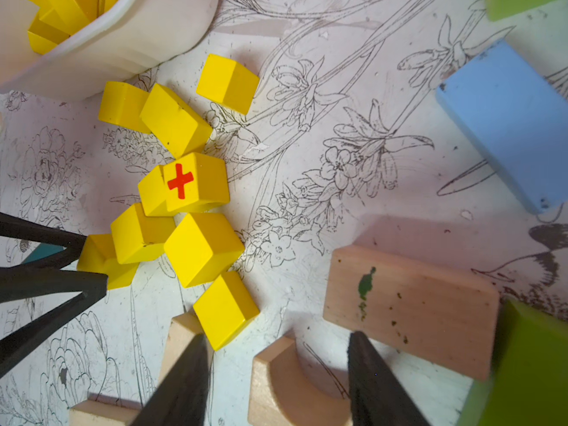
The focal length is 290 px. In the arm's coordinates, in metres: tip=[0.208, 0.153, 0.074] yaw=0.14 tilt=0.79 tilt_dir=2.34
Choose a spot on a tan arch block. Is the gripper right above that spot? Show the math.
Tan arch block: pixel (287, 398)
Spot straight below the gripper: (324, 320)
Error right in the image ≈ -0.023 m
Error up in the image ≈ -0.038 m
Image right, in the arm's axes = (cos(yaw), sin(yaw)) = (cos(0.14), sin(0.14)) = (0.990, 0.140)
Image up, in the arm's axes = (-sin(yaw), cos(yaw)) = (-0.140, 0.990)
Move = error right × image right + error up × image up = -0.023 × (0.990, 0.140) + (-0.038) × (-0.140, 0.990) = (-0.017, -0.041) m
New position = tip + move = (0.208, 0.153) + (-0.017, -0.041) = (0.191, 0.112) m
Length of the move = √((-0.017)² + (-0.041)²) = 0.044 m
Lined up (within 0.02 m)? 0.044 ≥ 0.02, so no
